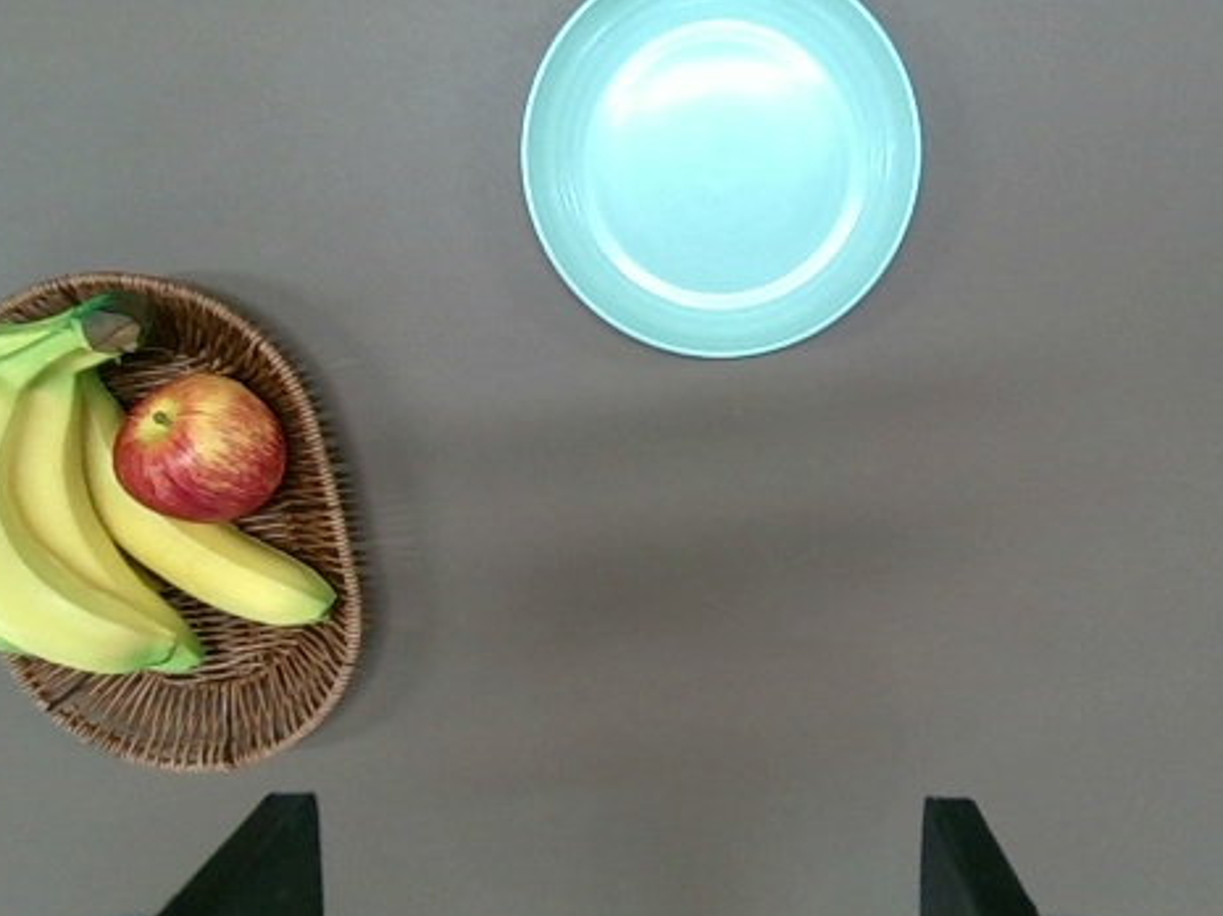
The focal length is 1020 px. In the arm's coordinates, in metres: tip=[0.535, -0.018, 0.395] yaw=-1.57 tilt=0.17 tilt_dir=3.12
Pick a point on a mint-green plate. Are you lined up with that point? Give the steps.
Mint-green plate: at (721, 153)
Going straight down, the gripper lands at: (671, 358)
Offset right in the image ≈ 0.028 m
Offset up in the image ≈ 0.106 m
Image right, in the arm's axes = (cos(yaw), sin(yaw)) = (cos(-1.57), sin(-1.57)) = (0.001, -1.000)
Image up, in the arm's axes = (-sin(yaw), cos(yaw)) = (1.000, 0.001)
Move = offset right × image right + offset up × image up = 0.028 × (0.001, -1.000) + 0.106 × (1.000, 0.001) = (0.106, -0.028) m
Goal = tip + move = (0.535, -0.018) + (0.106, -0.028) = (0.641, -0.046) m
Length of the move = √(0.106² + (-0.028)²) = 0.110 m
Lined up (within 0.02 m)? 0.110 ≥ 0.02, so no
